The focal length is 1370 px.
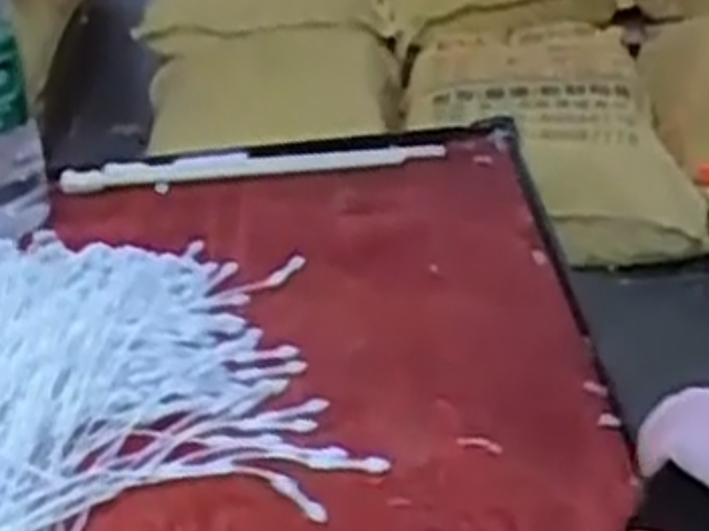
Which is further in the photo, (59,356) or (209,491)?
(59,356)

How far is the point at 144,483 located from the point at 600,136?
1531mm

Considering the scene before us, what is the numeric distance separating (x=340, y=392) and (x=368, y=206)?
19.7 centimetres

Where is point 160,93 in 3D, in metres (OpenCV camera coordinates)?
(-0.369, -0.327, 2.582)

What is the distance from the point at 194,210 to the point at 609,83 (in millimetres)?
1455

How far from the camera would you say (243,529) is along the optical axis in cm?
52.2

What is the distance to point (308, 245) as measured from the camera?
2.325 ft

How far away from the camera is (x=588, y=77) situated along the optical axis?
7.042 feet

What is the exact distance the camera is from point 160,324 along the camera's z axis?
0.632m

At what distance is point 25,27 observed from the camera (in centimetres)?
270.2

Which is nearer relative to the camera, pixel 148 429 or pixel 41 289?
pixel 148 429

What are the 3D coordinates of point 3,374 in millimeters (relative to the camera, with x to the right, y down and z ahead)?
(-152, 47, 583)

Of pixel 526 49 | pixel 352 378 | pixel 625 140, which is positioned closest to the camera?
pixel 352 378

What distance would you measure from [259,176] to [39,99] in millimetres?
2033

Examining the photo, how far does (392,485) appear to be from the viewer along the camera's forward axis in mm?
537

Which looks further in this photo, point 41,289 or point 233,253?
point 233,253

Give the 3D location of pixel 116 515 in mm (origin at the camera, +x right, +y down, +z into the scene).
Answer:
(-92, 97, 528)

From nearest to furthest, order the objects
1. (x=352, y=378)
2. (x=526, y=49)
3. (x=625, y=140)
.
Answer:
(x=352, y=378)
(x=625, y=140)
(x=526, y=49)

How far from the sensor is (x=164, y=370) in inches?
23.89

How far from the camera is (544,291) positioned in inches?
25.52

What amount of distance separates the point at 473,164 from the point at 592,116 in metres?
1.275

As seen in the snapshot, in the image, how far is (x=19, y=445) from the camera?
0.557 metres

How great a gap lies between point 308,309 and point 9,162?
21.9 cm
